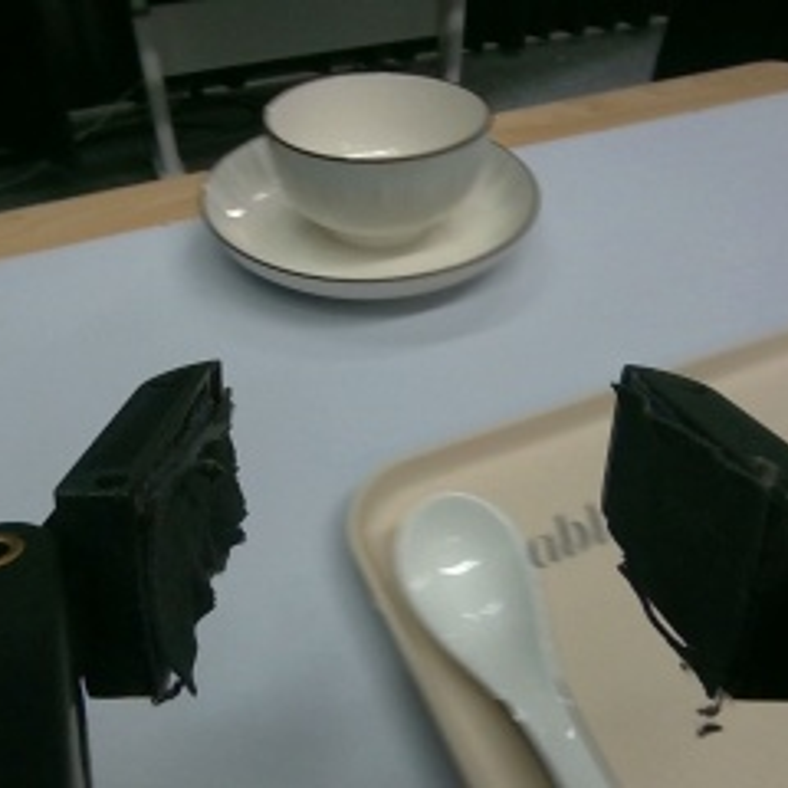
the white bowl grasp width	10.1 cm.
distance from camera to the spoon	25.2 cm.
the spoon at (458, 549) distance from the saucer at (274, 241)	20.8 cm.
